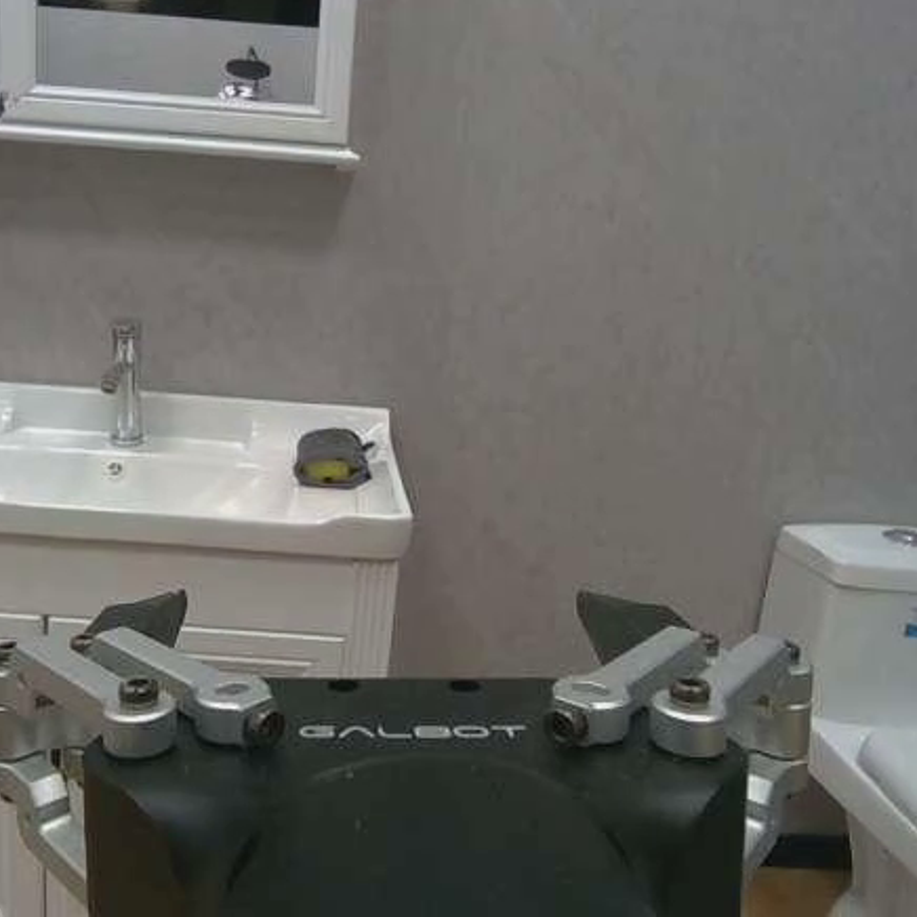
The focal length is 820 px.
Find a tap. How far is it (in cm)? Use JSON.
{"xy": [127, 333], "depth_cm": 120.4}
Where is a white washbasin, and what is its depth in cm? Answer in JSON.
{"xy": [13, 459], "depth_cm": 120.4}
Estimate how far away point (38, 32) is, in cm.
111.9
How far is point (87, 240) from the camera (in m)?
1.270
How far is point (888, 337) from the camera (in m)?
1.329
